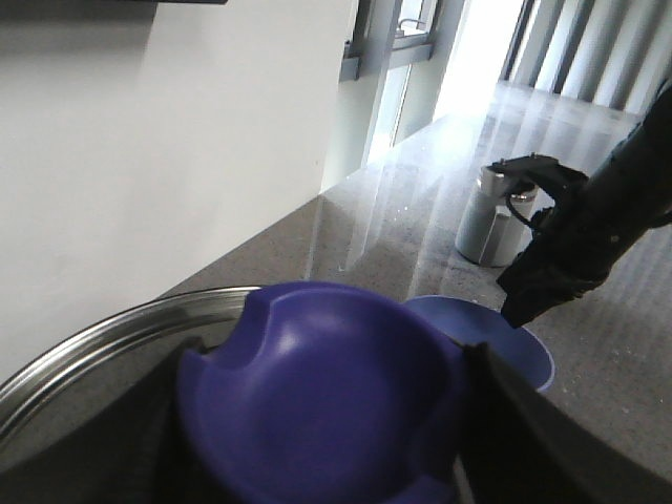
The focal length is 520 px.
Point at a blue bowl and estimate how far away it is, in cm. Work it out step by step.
Location: (330, 401)
Edge pixels: (177, 393), (467, 393)
Span in pixels = 467 − 177 = 290 px
Physical span ≈ 5.2 cm
Depth = focal length × physical span / span in pixels = 520 × 5.2 / 290 = 9.3 cm
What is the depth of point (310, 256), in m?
0.661
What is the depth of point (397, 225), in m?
0.790
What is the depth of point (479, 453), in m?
0.092
